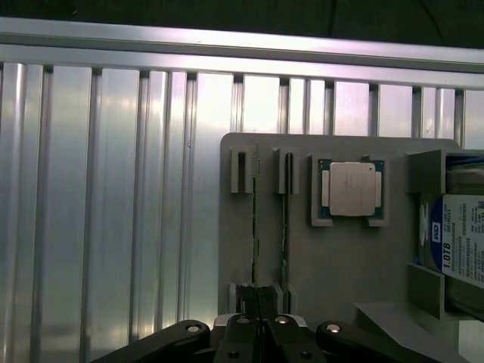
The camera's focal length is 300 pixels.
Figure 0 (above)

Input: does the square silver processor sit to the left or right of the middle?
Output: right
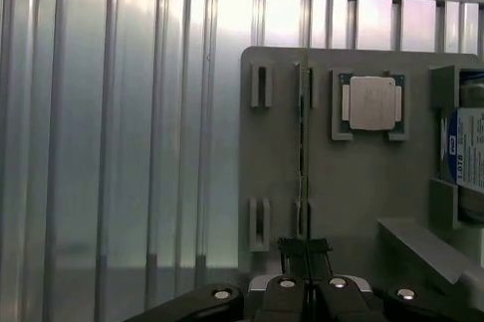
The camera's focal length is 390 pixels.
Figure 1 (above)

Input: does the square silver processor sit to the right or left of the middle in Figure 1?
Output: right
